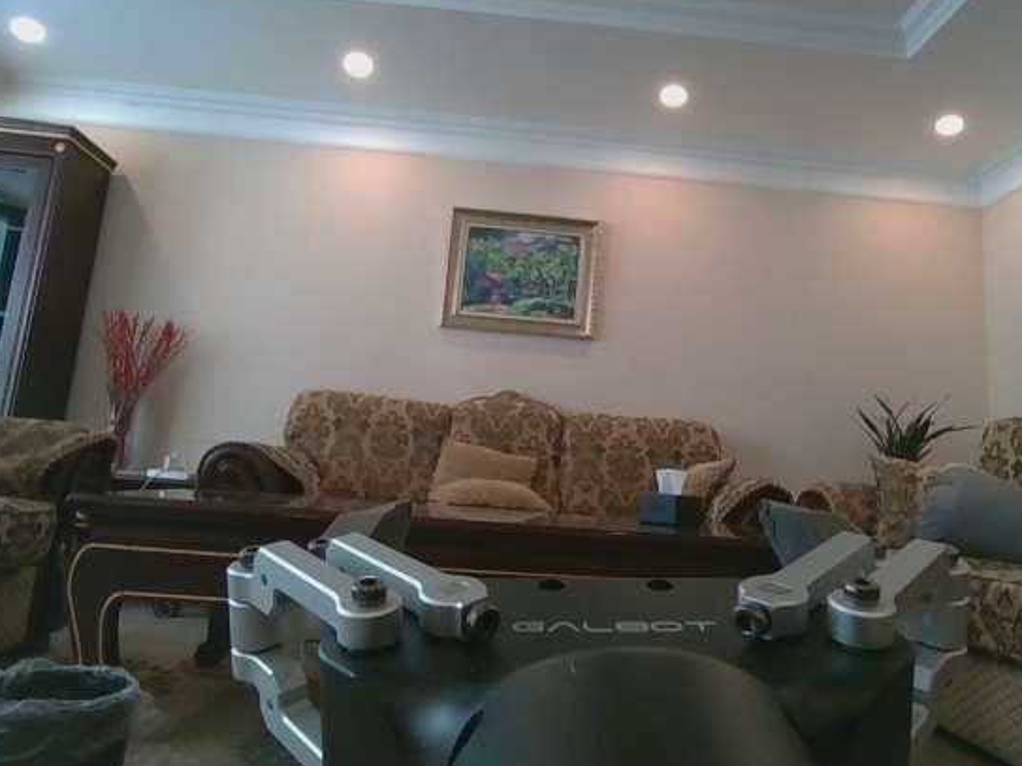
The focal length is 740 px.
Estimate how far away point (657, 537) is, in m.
1.58
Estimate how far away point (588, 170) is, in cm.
401.9
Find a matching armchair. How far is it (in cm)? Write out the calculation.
Pixel: (19, 463)
Endpoints: (36, 420), (36, 648)
Size in pixels = 648 - 420 = 228 px
Physical size ≈ 65.5 cm
Distance from the camera = focal length * physical size / size in pixels = 740 * 65.5 / 228 = 212.6 cm
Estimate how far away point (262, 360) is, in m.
3.68
